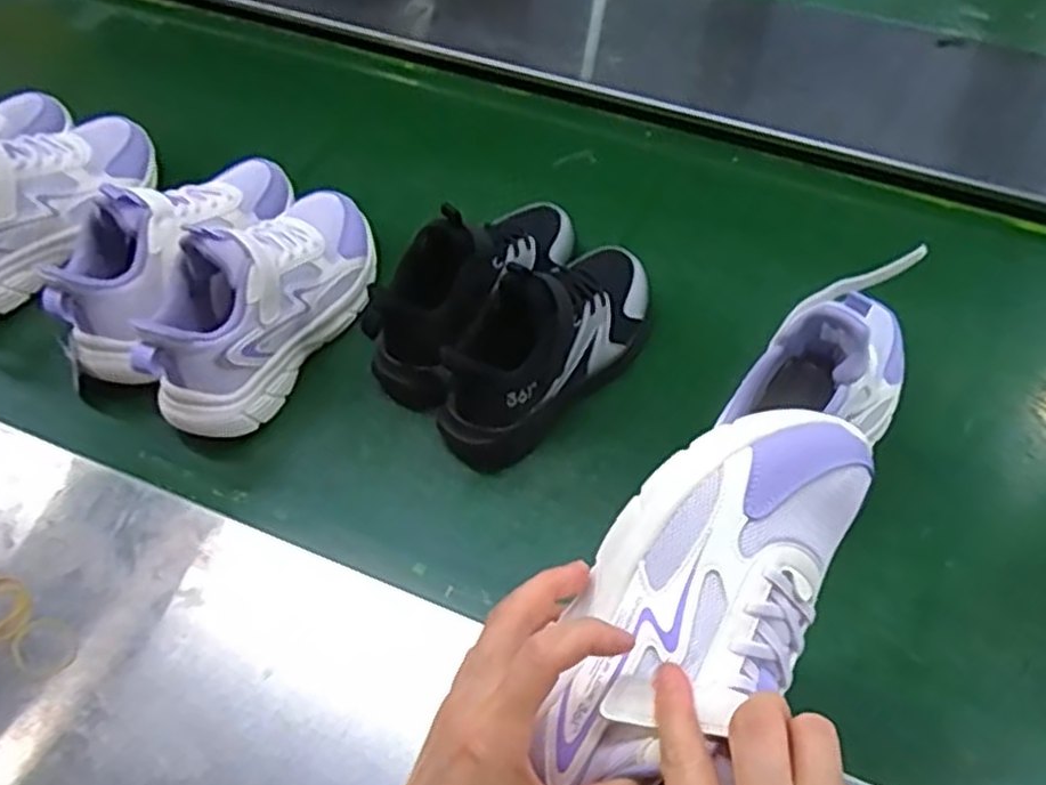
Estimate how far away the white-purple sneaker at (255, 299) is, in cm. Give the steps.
Edge pixels: (350, 198), (164, 419)
Actual size across the view ≈ 22.9 cm
Size in pixels = sqrt((350 - 164)^2 + (419 - 198)^2) = 289 px
Focal length ≈ 800 px
Depth = focal length * actual size / size in pixels = 800 * 22.9 / 289 = 63.4 cm
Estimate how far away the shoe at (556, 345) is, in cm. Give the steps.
Edge pixels: (441, 437), (637, 258)
Actual size across the view ≈ 20.0 cm
Size in pixels = sqrt((637 - 441)^2 + (437 - 258)^2) = 265 px
Depth = focal length * actual size / size in pixels = 800 * 20.0 / 265 = 60.4 cm
